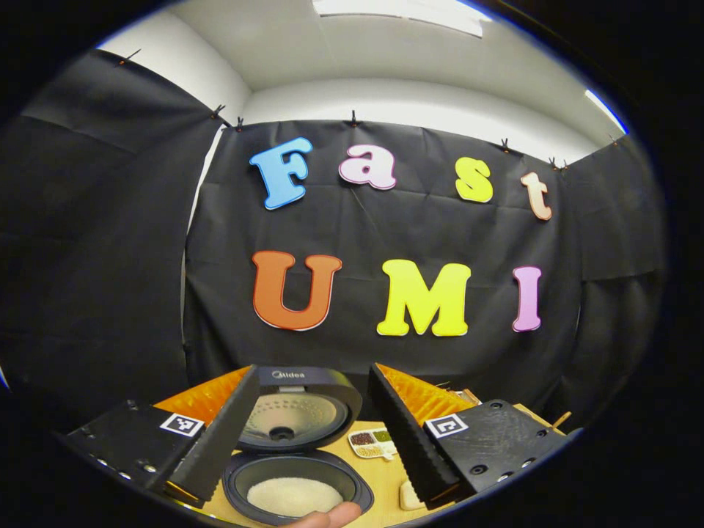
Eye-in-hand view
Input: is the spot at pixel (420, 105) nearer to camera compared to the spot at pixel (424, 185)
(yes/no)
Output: No
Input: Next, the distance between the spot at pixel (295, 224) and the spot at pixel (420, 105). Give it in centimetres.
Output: The estimated distance from the spot at pixel (420, 105) to the spot at pixel (295, 224) is 104.7 cm.
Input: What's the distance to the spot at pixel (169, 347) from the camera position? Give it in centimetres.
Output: The distance from the camera to the spot at pixel (169, 347) is 59.4 cm.
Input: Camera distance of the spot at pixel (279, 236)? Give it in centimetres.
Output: The spot at pixel (279, 236) is at a depth of 75.1 cm.
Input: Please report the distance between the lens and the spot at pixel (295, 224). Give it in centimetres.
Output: The depth of the spot at pixel (295, 224) is 76.3 cm.
